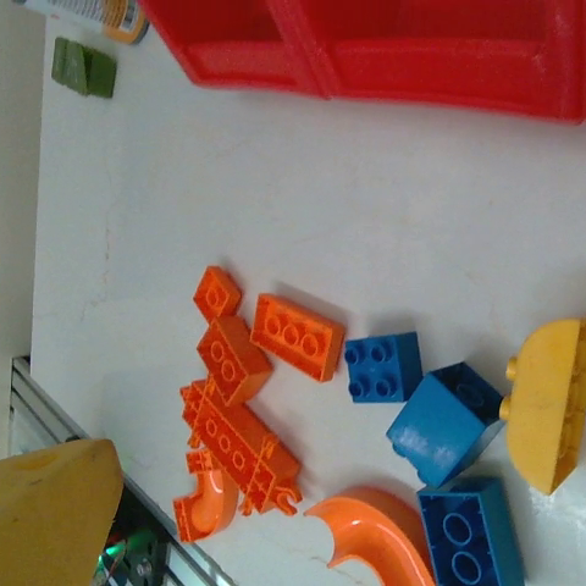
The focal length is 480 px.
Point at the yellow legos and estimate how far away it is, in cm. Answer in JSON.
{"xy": [554, 403], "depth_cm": 16.5}
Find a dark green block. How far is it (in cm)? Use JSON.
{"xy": [84, 66], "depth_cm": 41.7}
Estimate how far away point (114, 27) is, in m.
0.380
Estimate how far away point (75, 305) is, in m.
0.511
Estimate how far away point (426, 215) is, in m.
0.232
